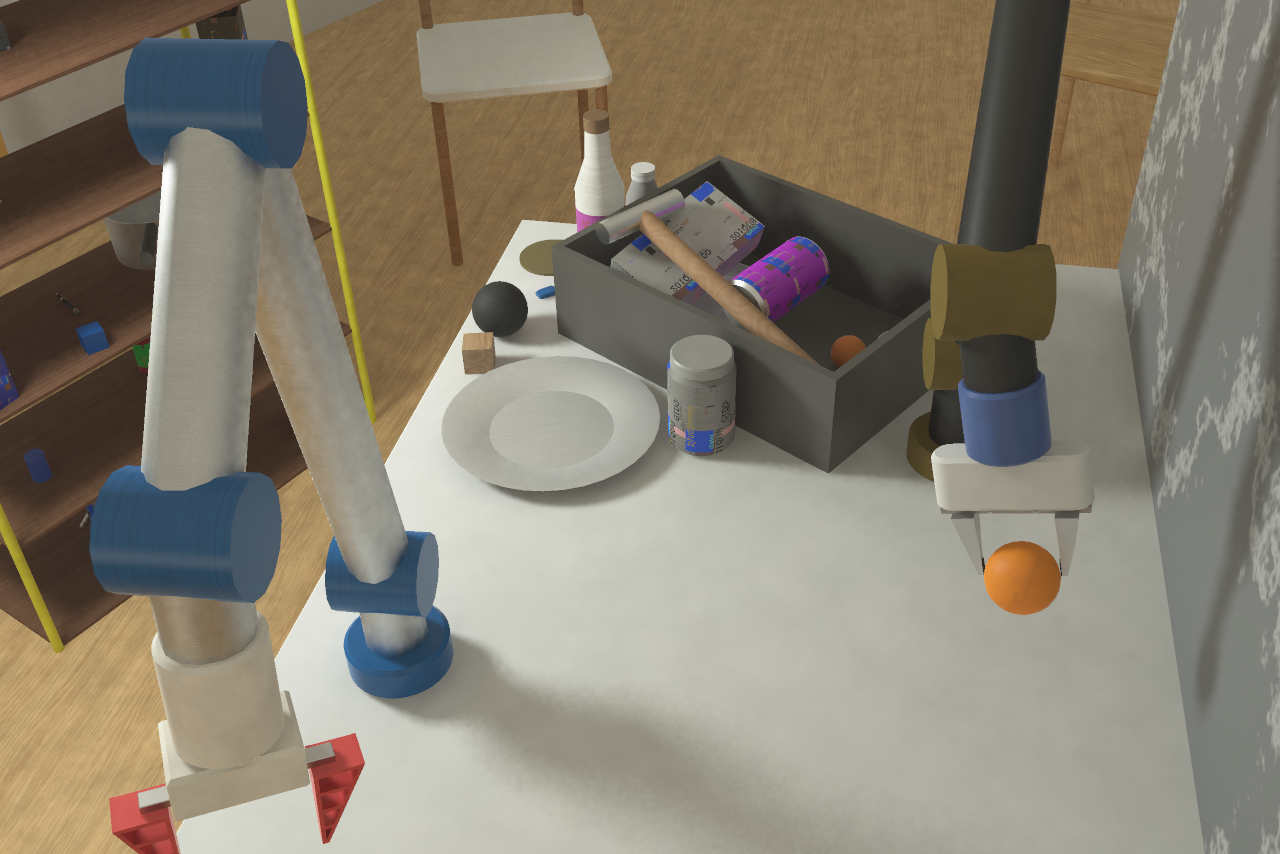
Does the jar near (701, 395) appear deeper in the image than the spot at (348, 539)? Yes
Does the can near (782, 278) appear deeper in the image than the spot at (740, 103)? No
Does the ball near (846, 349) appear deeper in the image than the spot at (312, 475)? Yes
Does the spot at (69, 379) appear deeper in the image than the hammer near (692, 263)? Yes
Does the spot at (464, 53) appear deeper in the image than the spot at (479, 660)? Yes
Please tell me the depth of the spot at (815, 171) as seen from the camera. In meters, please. About 3.6 m
